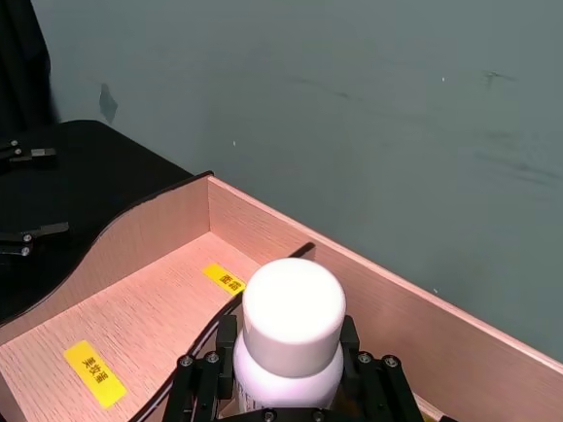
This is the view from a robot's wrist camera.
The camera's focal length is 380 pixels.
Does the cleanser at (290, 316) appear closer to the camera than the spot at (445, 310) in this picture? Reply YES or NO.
YES
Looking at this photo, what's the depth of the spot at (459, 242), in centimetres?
35 cm
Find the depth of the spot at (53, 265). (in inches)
16 in
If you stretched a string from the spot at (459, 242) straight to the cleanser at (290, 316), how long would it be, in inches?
11 in
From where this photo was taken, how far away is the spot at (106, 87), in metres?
0.67 m
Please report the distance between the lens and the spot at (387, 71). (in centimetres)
33 cm
